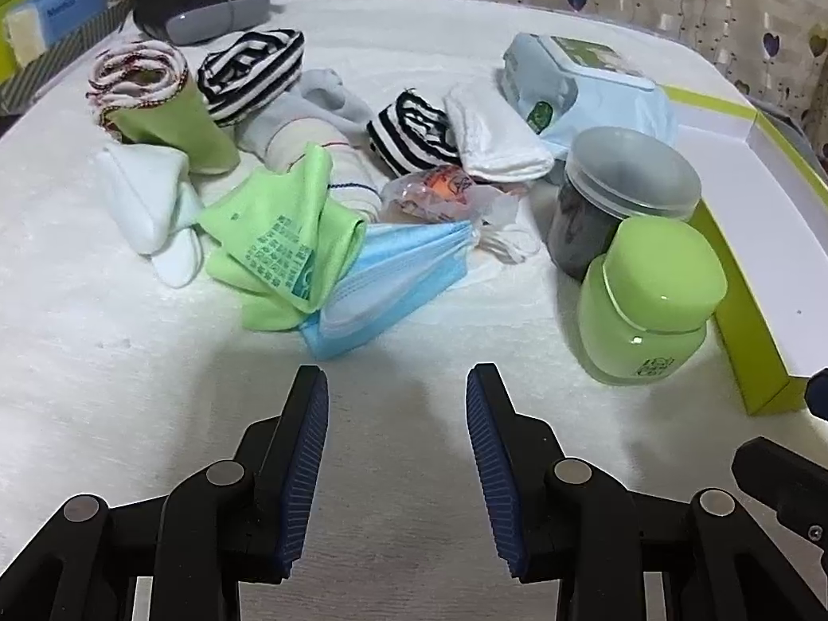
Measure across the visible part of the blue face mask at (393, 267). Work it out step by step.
Real span: about 8.4 cm
Endpoints: (300, 330), (463, 221)
Span in pixels = sqrt((463 - 300)^2 + (330 - 221)^2) = 196 px
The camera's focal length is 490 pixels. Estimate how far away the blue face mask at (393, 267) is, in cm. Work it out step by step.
Distance from the camera = focal length * real span / span in pixels = 490 * 8.4 / 196 = 21.0 cm
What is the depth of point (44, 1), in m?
0.39
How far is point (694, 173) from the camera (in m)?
0.21
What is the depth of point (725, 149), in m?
0.35
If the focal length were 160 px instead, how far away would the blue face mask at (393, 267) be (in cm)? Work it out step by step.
Distance from the camera = focal length * real span / span in pixels = 160 * 8.4 / 196 = 6.9 cm
